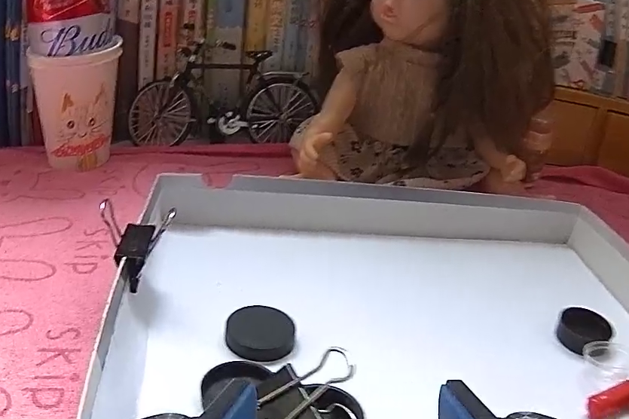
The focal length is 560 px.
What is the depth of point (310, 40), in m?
0.487
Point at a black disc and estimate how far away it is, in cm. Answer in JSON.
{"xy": [261, 332], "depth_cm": 25.1}
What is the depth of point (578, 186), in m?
0.537
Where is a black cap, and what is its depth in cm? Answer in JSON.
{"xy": [585, 325], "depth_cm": 29.2}
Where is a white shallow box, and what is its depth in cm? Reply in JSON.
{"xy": [397, 197], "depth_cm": 36.6}
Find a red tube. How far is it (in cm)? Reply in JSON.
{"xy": [612, 401], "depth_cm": 24.0}
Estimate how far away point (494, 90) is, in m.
0.396
